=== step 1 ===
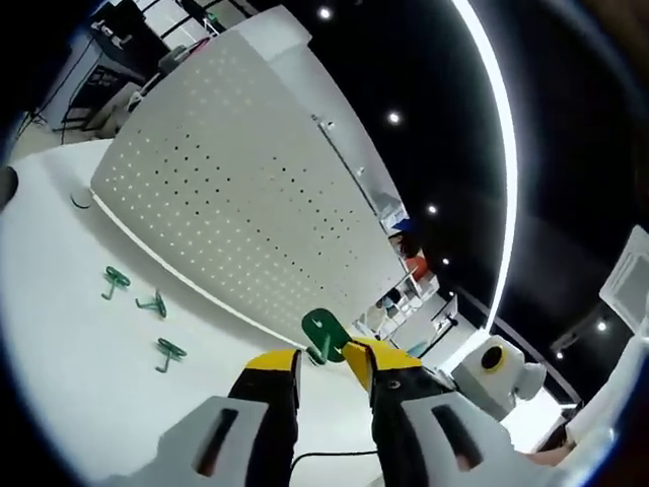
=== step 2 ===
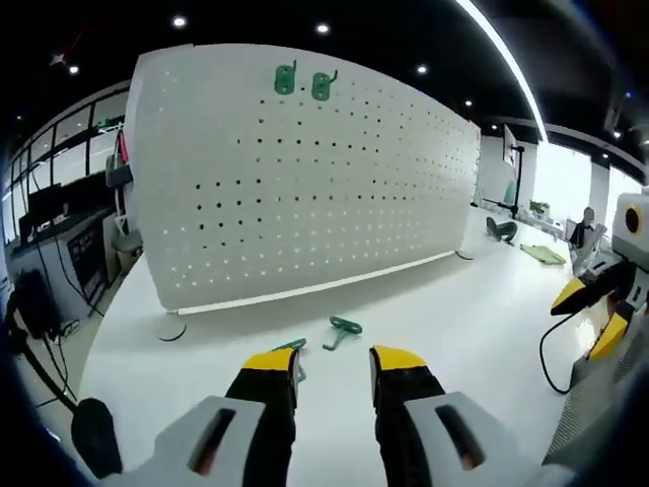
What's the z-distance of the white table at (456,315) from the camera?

0.29 m

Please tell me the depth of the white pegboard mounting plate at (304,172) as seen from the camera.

0.27 m

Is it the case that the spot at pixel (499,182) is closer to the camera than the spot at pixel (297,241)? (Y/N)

N

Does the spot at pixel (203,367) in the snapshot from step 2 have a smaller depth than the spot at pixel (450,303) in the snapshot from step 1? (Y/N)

Y

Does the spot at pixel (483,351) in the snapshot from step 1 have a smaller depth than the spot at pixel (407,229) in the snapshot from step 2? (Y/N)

Y

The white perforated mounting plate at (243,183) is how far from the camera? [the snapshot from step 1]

0.32 m

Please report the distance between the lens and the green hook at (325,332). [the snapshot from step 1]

0.14 m

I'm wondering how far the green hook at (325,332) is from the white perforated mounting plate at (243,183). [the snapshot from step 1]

0.28 m

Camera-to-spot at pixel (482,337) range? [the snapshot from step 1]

4.22 m

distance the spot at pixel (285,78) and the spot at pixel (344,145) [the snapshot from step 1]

1.27 m

